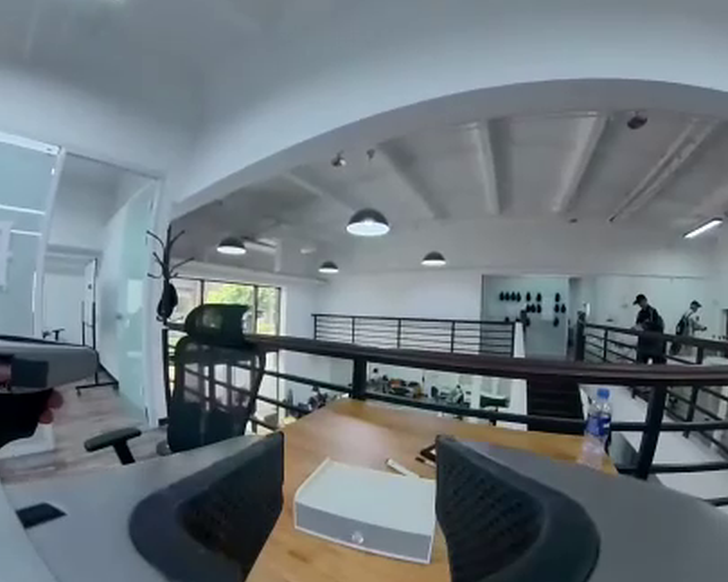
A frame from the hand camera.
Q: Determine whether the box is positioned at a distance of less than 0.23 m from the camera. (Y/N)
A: N
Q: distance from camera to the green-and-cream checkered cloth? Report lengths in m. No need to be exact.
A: not in the image
